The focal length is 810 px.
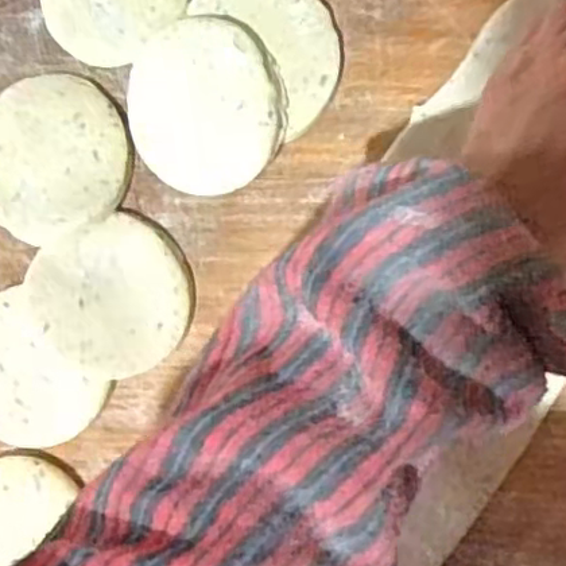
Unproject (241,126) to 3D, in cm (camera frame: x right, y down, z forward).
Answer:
(-1.9, -7.1, 36.3)

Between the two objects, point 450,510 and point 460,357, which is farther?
point 450,510

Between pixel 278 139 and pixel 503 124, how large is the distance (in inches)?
4.22

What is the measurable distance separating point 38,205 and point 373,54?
0.568 ft

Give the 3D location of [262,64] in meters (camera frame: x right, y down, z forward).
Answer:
(-0.009, -0.097, 0.353)

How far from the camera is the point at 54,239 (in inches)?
15.10

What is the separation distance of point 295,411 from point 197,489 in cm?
3.8

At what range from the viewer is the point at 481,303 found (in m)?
0.246

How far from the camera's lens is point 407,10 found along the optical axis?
363 mm

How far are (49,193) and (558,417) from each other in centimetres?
25.5

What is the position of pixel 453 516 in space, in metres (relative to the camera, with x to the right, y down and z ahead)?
(0.075, 0.102, 0.373)

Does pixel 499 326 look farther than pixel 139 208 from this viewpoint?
No

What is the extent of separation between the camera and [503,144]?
29.2 centimetres

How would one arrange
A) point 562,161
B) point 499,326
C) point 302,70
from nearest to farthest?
point 499,326 < point 562,161 < point 302,70

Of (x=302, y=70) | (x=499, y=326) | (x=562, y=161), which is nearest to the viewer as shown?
(x=499, y=326)

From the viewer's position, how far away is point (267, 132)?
0.361 meters

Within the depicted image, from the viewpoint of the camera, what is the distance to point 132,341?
1.263 ft

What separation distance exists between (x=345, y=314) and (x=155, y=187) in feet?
0.539

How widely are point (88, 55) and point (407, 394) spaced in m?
0.234

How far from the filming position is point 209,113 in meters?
0.362

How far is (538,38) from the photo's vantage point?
0.299 m

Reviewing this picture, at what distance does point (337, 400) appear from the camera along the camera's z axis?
0.846 ft

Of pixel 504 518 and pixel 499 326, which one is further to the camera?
pixel 504 518
